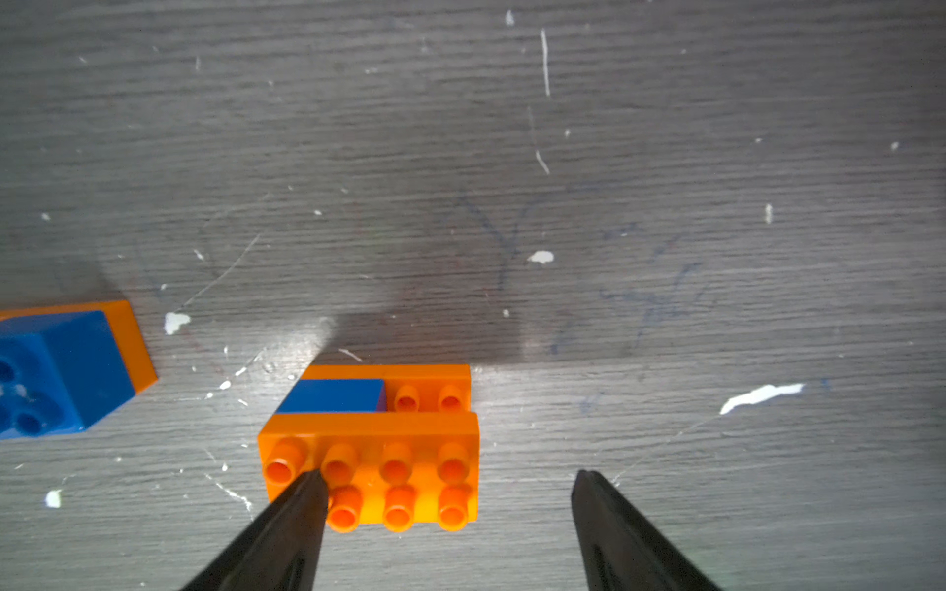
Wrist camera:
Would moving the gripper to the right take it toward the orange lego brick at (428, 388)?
no

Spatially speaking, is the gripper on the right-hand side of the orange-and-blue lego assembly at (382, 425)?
yes

